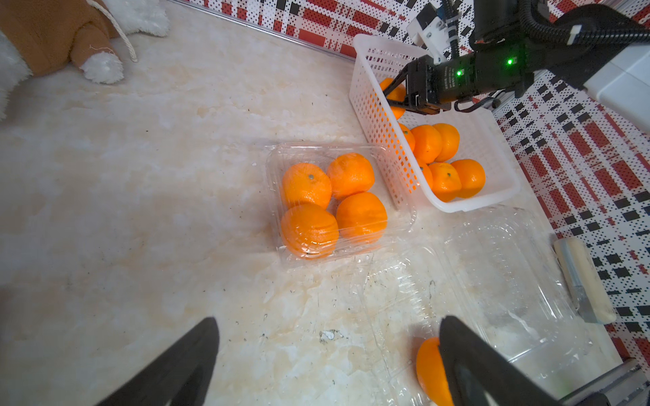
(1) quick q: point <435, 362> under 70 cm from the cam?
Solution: yes
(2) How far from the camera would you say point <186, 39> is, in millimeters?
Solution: about 394 mm
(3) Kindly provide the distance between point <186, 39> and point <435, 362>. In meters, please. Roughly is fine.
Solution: about 0.60 m
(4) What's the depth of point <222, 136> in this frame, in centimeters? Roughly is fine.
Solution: about 34 cm
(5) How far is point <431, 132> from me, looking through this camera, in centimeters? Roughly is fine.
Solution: about 44 cm
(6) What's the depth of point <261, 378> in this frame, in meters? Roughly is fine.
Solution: about 0.24 m
